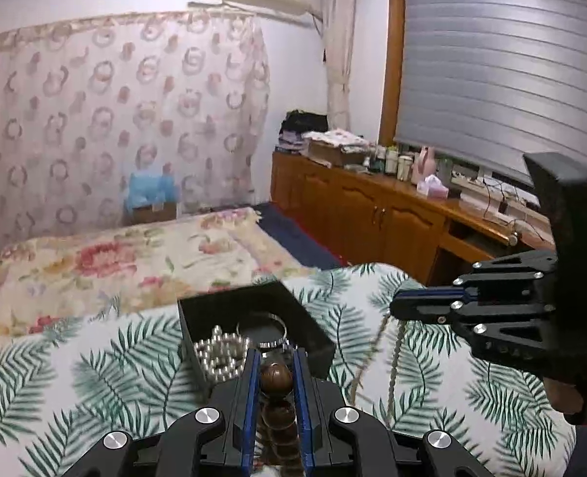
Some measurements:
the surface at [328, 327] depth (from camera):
0.379 m.
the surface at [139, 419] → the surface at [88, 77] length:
2.065 m.
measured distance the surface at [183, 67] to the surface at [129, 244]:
1.359 m.
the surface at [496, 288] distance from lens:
0.179 m.
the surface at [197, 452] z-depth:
0.057 m.
